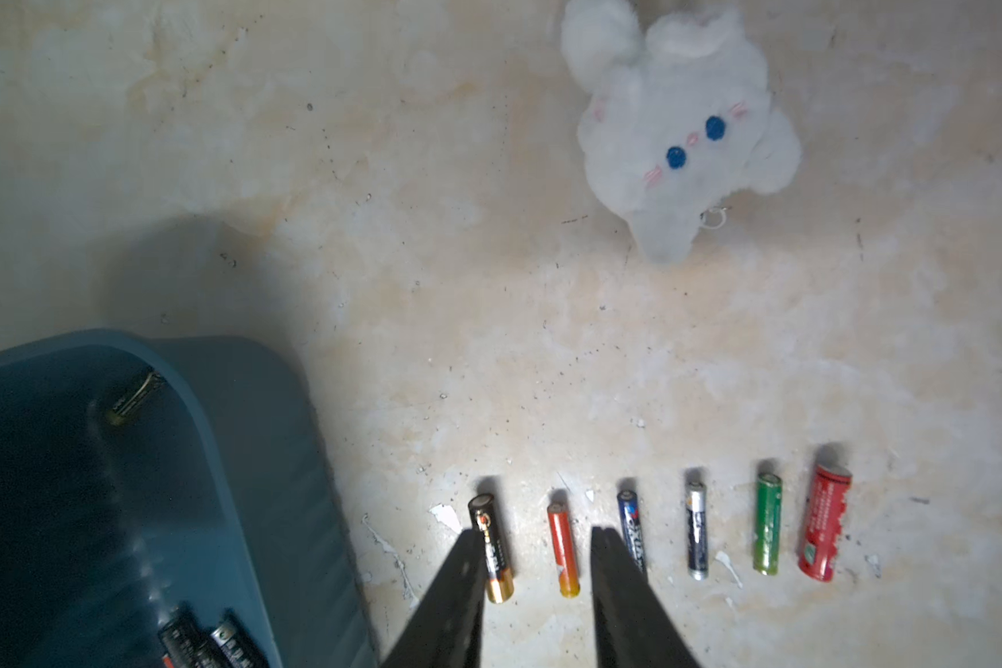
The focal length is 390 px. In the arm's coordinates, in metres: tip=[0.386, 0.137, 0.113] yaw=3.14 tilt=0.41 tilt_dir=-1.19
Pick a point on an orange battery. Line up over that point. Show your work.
Orange battery: at (557, 512)
Spot straight below the gripper: (561, 424)
Offset right in the image: about -0.002 m
Offset up in the image: about -0.039 m
Image right, in the arm's axes = (cos(yaw), sin(yaw)) = (cos(3.14), sin(3.14)) = (-1.000, 0.002)
Image up, in the arm's axes = (-sin(yaw), cos(yaw)) = (-0.002, -1.000)
Move = offset right * image right + offset up * image up = -0.002 * (-1.000, 0.002) + (-0.039) * (-0.002, -1.000) = (0.002, 0.039) m
New position = tip + move = (0.386, 0.137) + (0.002, 0.039) = (0.388, 0.176) m
Distance to move = sqrt(0.002^2 + 0.039^2) = 0.039 m
Lined up before the move (within 0.02 m)? 0.039 >= 0.02, so no
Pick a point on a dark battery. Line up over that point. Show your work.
Dark battery: at (626, 500)
Spot straight below the gripper: (561, 424)
Offset right in the image: about 0.031 m
Offset up in the image: about -0.031 m
Image right, in the arm's axes = (cos(yaw), sin(yaw)) = (cos(3.14), sin(3.14)) = (-1.000, 0.002)
Image up, in the arm's axes = (-sin(yaw), cos(yaw)) = (-0.002, -1.000)
Move = offset right * image right + offset up * image up = 0.031 * (-1.000, 0.002) + (-0.031) * (-0.002, -1.000) = (-0.031, 0.031) m
New position = tip + move = (0.386, 0.137) + (-0.031, 0.031) = (0.355, 0.168) m
Distance to move = sqrt((-0.031)^2 + 0.031^2) = 0.044 m
Lined up before the move (within 0.02 m)? 0.044 >= 0.02, so no
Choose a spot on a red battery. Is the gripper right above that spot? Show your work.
Red battery: at (832, 478)
Spot straight below the gripper: (561, 424)
Offset right in the image: about 0.117 m
Offset up in the image: about -0.013 m
Image right, in the arm's axes = (cos(yaw), sin(yaw)) = (cos(3.14), sin(3.14)) = (-1.000, 0.002)
Image up, in the arm's axes = (-sin(yaw), cos(yaw)) = (-0.002, -1.000)
Move = offset right * image right + offset up * image up = 0.117 * (-1.000, 0.002) + (-0.013) * (-0.002, -1.000) = (-0.117, 0.013) m
New position = tip + move = (0.386, 0.137) + (-0.117, 0.013) = (0.269, 0.150) m
Distance to move = sqrt((-0.117)^2 + 0.013^2) = 0.118 m
Lined up (within 0.02 m)? 0.118 >= 0.02, so no
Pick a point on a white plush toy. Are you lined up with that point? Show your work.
White plush toy: at (687, 134)
Spot straight below the gripper: (561, 424)
Offset right in the image: about 0.044 m
Offset up in the image: about 0.112 m
Image right, in the arm's axes = (cos(yaw), sin(yaw)) = (cos(3.14), sin(3.14)) = (-1.000, 0.002)
Image up, in the arm's axes = (-sin(yaw), cos(yaw)) = (-0.002, -1.000)
Move = offset right * image right + offset up * image up = 0.044 * (-1.000, 0.002) + 0.112 * (-0.002, -1.000) = (-0.044, -0.112) m
New position = tip + move = (0.386, 0.137) + (-0.044, -0.112) = (0.342, 0.025) m
Distance to move = sqrt((-0.044)^2 + (-0.112)^2) = 0.120 m
Lined up (within 0.02 m)? 0.120 >= 0.02, so no
